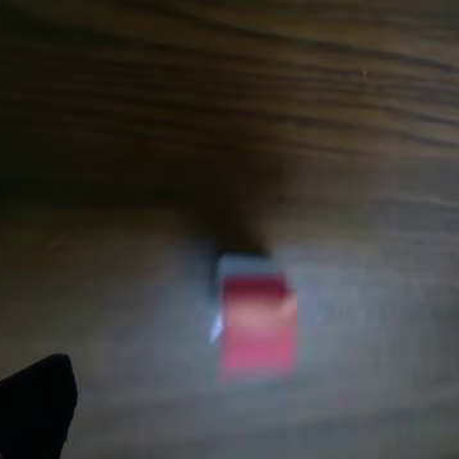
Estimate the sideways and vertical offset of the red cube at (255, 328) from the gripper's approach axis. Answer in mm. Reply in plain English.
To line the gripper up with the red cube at (255, 328) in its own frame, it should move 7 millimeters to the left and 20 millimeters down.
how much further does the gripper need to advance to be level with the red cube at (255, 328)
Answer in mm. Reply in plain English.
Counting only the direction the gripper points, the red cube at (255, 328) is ahead of the jaw tips by 43 millimeters.
